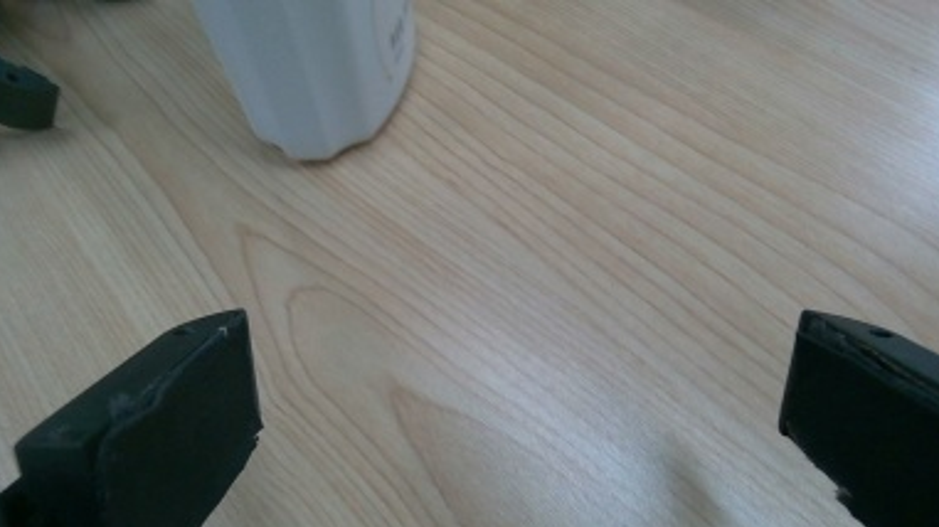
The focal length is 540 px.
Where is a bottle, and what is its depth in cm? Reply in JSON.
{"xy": [311, 55], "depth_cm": 14.5}
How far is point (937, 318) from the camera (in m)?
0.136
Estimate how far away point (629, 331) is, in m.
0.139
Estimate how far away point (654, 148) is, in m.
0.171
